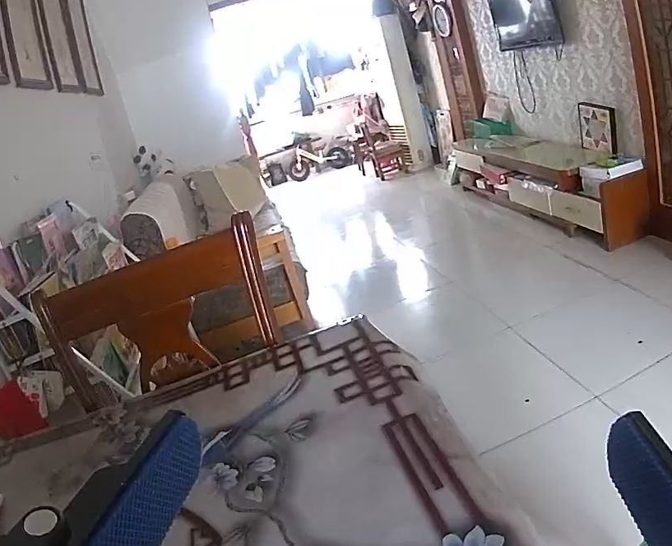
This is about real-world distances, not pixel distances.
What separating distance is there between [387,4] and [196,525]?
5.312 metres

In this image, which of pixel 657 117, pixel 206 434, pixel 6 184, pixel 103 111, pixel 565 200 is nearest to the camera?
pixel 206 434

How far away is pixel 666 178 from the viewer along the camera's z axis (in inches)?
82.80

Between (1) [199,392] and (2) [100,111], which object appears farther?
(2) [100,111]

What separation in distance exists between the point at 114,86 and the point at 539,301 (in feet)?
10.149

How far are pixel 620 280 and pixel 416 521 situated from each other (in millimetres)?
2027

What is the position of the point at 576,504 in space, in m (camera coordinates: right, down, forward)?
(0.604, 0.606, 1.103)

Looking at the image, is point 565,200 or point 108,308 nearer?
point 108,308

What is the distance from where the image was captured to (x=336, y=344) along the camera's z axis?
2.439 ft

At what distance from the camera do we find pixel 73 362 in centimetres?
78.1

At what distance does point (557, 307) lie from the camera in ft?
6.581

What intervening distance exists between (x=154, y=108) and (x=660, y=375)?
350.6 cm

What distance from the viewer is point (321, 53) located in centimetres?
507.2

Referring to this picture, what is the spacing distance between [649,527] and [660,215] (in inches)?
105.85

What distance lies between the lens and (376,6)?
4.777m

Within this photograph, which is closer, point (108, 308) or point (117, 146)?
point (108, 308)

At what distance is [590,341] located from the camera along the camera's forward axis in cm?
171.2

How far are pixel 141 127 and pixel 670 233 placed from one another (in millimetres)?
3491

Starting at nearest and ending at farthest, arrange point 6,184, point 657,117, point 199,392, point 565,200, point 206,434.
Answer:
point 206,434, point 199,392, point 6,184, point 657,117, point 565,200

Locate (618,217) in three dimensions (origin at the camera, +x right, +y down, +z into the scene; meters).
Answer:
(1.417, -0.288, 2.267)

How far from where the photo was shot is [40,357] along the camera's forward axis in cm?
110.0

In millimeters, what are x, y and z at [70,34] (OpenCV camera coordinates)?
(-1546, -1324, 2346)

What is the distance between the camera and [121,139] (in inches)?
125.38
